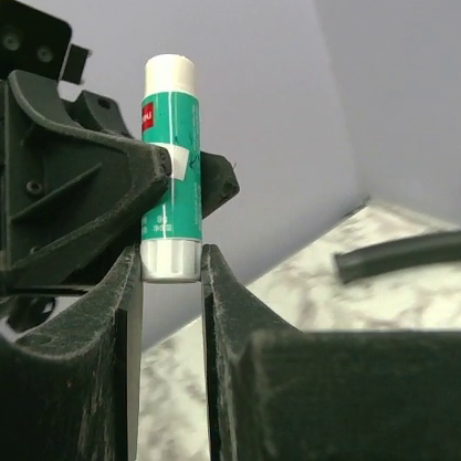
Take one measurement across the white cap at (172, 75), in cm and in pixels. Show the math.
Real size ~ 1.6 cm
Endpoints: (145, 75), (194, 75)
Apparent size = 194 - 145 = 49 px
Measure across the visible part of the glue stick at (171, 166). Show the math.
Real size ~ 7.4 cm
Endpoints: (171, 54), (171, 281)
Apparent size = 281 - 54 = 227 px
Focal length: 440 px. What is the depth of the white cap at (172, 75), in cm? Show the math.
Distance = focal length * real size / apparent size = 440 * 1.6 / 49 = 14.4 cm
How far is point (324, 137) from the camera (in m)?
0.84
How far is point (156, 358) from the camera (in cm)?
72.9
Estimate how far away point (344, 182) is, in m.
0.90
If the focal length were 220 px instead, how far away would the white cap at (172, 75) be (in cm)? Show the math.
Distance = focal length * real size / apparent size = 220 * 1.6 / 49 = 7.2 cm
